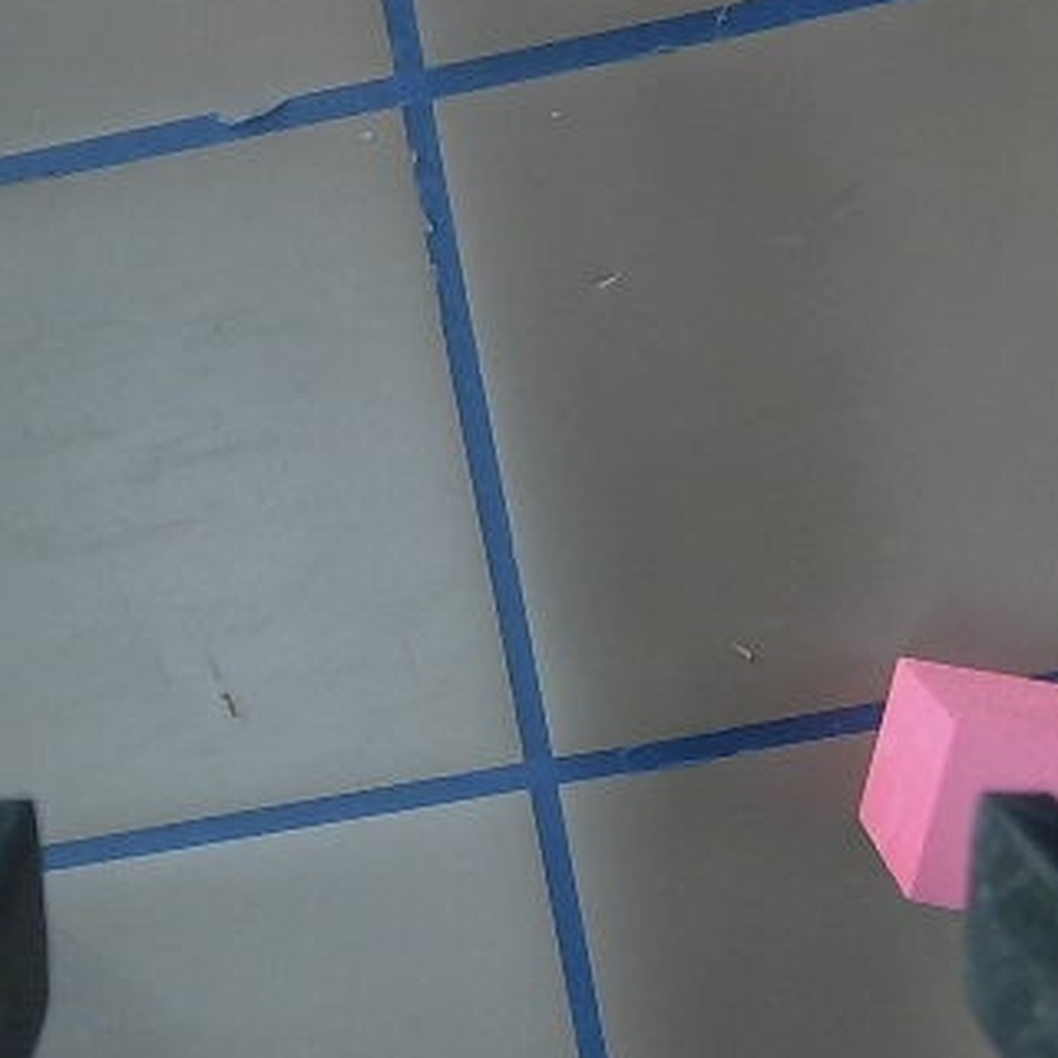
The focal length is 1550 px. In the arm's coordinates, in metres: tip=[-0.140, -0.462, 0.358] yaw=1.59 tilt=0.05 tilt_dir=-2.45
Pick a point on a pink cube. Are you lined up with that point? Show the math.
Pink cube: at (967, 735)
Where the gripper would land: (489, 385)
Offset right in the picture: about 0.140 m
Offset up in the picture: about -0.099 m
Picture right, in the arm's axes = (cos(yaw), sin(yaw)) = (cos(1.59), sin(1.59)) = (-0.019, 1.000)
Picture up, in the arm's axes = (-sin(yaw), cos(yaw)) = (-1.000, -0.019)
Move = offset right * picture right + offset up * picture up = 0.140 * (-0.019, 1.000) + (-0.099) * (-1.000, -0.019) = (0.096, 0.142) m
Goal = tip + move = (-0.140, -0.462) + (0.096, 0.142) = (-0.044, -0.320) m
Distance to move = sqrt(0.096^2 + 0.142^2) = 0.171 m
Lined up (within 0.02 m)? 0.171 >= 0.02, so no
